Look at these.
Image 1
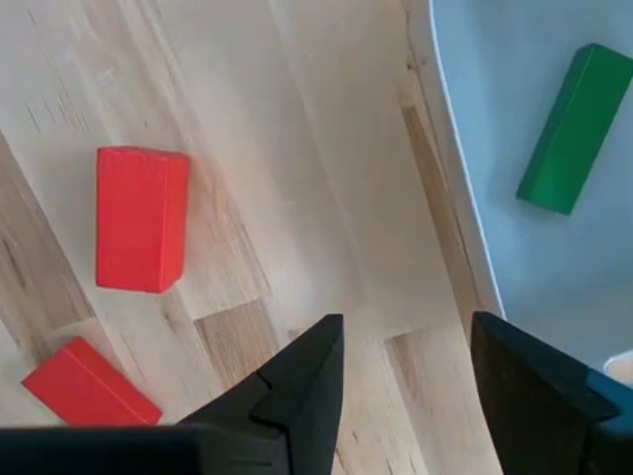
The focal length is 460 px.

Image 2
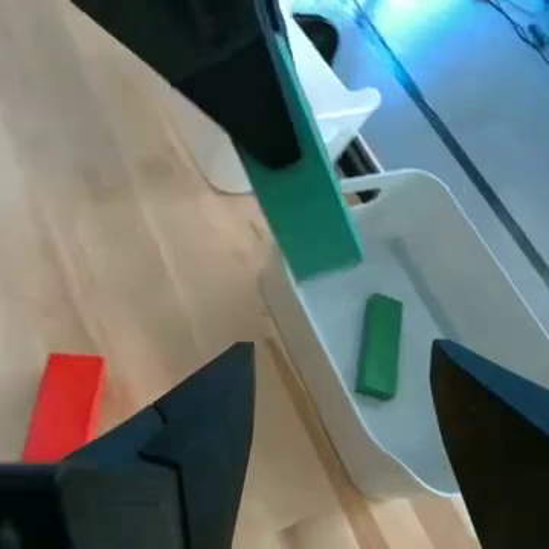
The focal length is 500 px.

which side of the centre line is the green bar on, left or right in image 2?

right

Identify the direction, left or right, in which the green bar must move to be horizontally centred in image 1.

left

